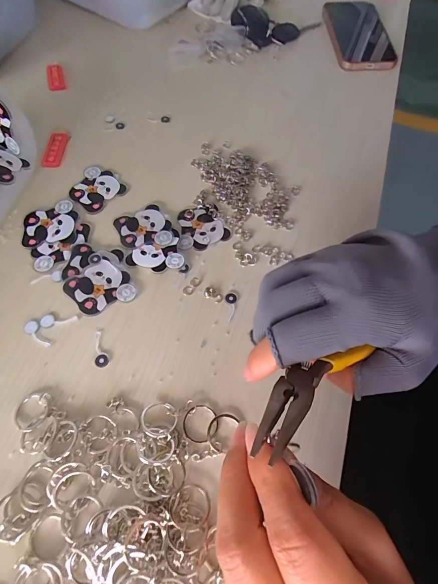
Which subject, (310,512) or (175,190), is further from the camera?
(175,190)

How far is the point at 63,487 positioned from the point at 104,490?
0.086 ft

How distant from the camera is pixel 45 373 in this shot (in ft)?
0.776

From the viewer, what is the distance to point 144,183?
1.051 feet

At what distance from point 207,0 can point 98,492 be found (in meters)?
0.599

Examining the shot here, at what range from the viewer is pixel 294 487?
119 mm

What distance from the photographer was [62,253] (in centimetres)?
28.1

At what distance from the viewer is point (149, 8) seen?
421mm

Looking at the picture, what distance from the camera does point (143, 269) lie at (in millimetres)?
274

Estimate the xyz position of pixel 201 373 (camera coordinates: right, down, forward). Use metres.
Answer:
(-0.013, 0.060, 0.240)

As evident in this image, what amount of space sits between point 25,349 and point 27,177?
0.167m

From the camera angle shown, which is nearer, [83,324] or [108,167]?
[83,324]

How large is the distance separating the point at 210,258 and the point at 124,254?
75 millimetres

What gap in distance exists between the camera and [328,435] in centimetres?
22.3

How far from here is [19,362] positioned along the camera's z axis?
0.789 feet

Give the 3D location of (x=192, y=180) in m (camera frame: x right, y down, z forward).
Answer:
(-0.026, -0.112, 0.323)

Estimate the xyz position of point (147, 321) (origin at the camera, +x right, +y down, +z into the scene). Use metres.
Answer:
(-0.056, 0.023, 0.256)

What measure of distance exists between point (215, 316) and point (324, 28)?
0.460m

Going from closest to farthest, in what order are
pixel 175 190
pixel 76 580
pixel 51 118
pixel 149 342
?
pixel 76 580
pixel 149 342
pixel 175 190
pixel 51 118

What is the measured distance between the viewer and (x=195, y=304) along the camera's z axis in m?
0.263

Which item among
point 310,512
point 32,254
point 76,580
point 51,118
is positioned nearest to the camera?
point 310,512

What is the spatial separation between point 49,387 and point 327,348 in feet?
0.635

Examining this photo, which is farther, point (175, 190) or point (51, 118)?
point (51, 118)
